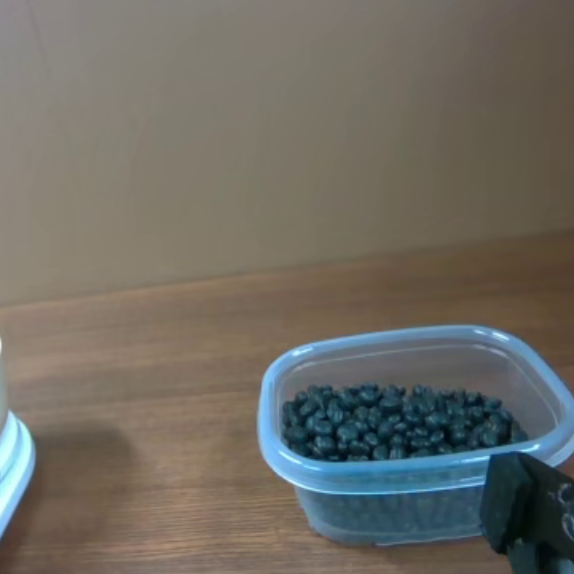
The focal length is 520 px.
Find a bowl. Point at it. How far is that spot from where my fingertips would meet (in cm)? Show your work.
Where the fingertips would meet: at (247, 475), depth ≈ 9.5 cm
Bowl: at (404, 501), depth ≈ 25.2 cm
Ahead = object depth - fingertip depth = 25.2 - 9.5 = 15.7 cm
Right of the fingertips ≈ 7.6 cm
Down from the fingertips ≈ 7.1 cm
Total distance = √(ahead² + right² + down²) = √(15.7² + 7.6² + 7.1²) = 18.8 cm
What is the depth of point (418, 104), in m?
0.548
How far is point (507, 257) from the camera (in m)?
0.564
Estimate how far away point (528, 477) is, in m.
0.085
